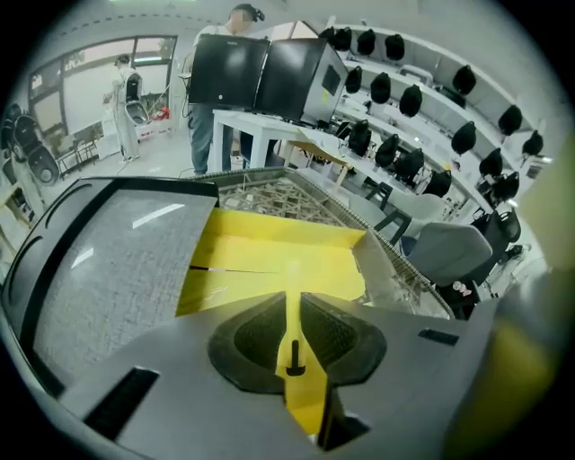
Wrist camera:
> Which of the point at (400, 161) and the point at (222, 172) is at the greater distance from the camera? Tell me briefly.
It would be the point at (400, 161).
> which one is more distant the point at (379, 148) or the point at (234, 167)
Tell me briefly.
The point at (234, 167) is deeper.
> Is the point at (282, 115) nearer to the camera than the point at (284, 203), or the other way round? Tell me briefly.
the point at (284, 203)
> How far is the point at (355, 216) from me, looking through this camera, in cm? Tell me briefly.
It's 29.4 centimetres away.
